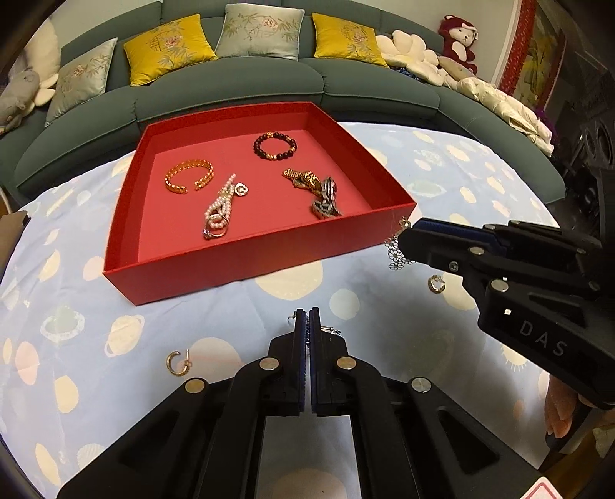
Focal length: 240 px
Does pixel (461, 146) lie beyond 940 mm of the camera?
no
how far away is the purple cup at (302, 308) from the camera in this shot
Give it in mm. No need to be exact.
purple cup not found
